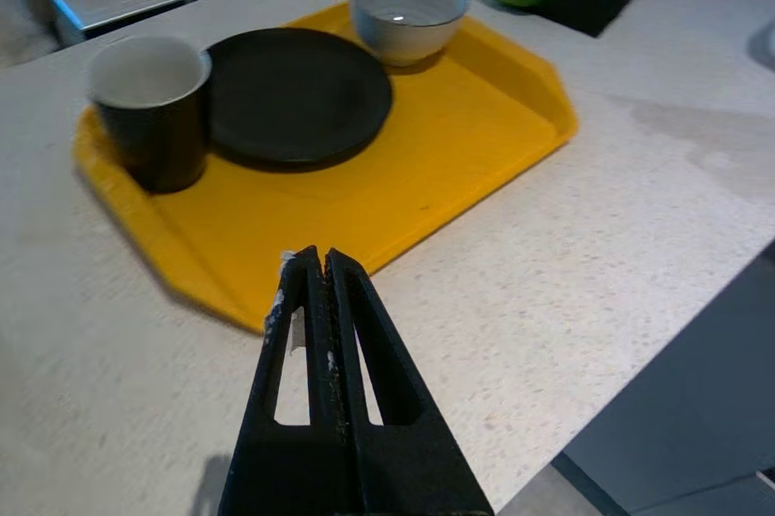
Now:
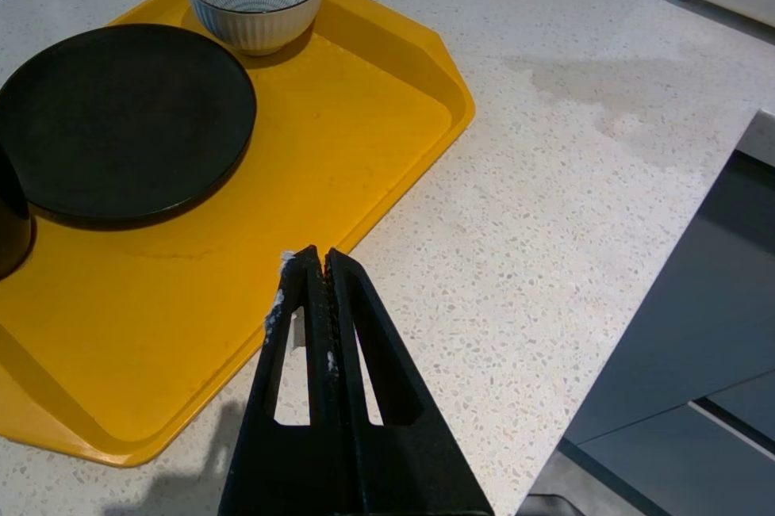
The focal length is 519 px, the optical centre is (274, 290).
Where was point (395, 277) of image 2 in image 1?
[492, 242]
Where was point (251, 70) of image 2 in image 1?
[391, 76]
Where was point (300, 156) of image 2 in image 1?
[422, 143]
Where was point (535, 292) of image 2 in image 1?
[614, 273]
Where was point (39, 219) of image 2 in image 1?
[211, 157]
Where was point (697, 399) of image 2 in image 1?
[764, 469]
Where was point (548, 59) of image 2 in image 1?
[648, 101]
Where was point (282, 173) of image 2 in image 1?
[406, 153]
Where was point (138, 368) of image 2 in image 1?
[276, 270]
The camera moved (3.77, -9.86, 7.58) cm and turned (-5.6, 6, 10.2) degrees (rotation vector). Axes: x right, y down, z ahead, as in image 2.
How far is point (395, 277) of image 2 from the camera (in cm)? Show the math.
In image 1: (492, 242)
Lens distortion: small
Without the rotation = (492, 242) rotated by (5.6, -6, -10.2) degrees = (418, 161)
Disparity in y = 161 - 277 = -116 px
Pixels from centre = 161 - 290 = -129 px
Depth = (focal length * move down - pixels from centre * move ahead) / disparity = (519 * (-9.86) - (-129) * 7.58) / (-116) = (-5117.34 - (-977.82)) / (-116) = -4139.52 / (-116) = 35.7 cm
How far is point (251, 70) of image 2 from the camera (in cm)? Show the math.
In image 1: (391, 76)
Lens distortion: small
Without the rotation = (391, 76) rotated by (5.6, -6, -10.2) degrees = (294, 4)
Disparity in y = 4 - 70 = -66 px
Pixels from centre = 4 - 290 = -286 px
Depth = (focal length * move down - pixels from centre * move ahead) / disparity = (519 * (-9.86) - (-286) * 7.58) / (-66) = (-5117.34 - (-2167.88)) / (-66) = -2949.46 / (-66) = 44.7 cm
